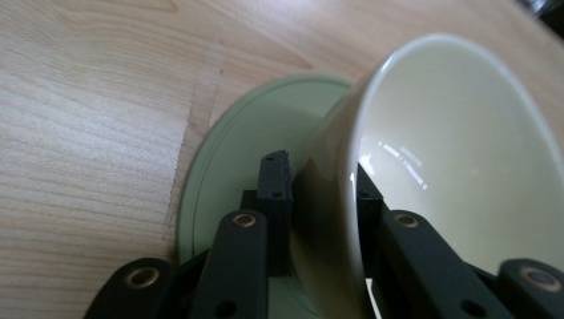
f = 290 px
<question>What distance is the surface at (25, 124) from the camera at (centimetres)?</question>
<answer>9.4</answer>
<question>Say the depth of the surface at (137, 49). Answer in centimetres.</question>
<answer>11.5</answer>
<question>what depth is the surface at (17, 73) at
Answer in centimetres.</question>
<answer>9.5</answer>
